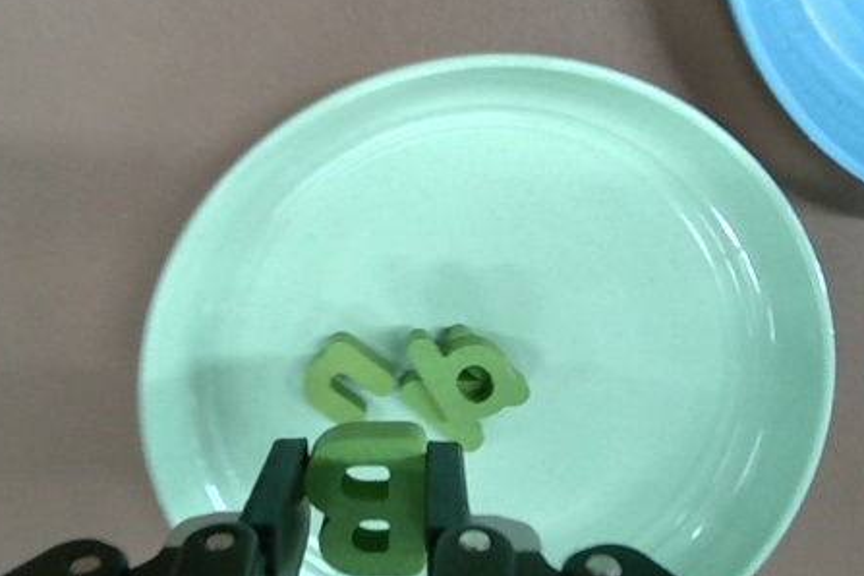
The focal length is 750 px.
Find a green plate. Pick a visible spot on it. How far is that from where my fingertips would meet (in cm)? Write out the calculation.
Where the fingertips would meet: pixel (365, 511), depth ~ 16.4 cm
Green plate: pixel (549, 205), depth ~ 22.2 cm
Ahead = object depth - fingertip depth = 22.2 - 16.4 = 5.8 cm
Right of the fingertips ~ 5.1 cm
Down from the fingertips ~ -6.9 cm
Total distance = sqrt(ahead**2 + right**2 + down**2) = sqrt(5.8**2 + 5.1**2 + (-6.9)**2) = 10.4 cm
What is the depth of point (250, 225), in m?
0.213
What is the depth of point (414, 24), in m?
0.214
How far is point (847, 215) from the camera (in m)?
0.232
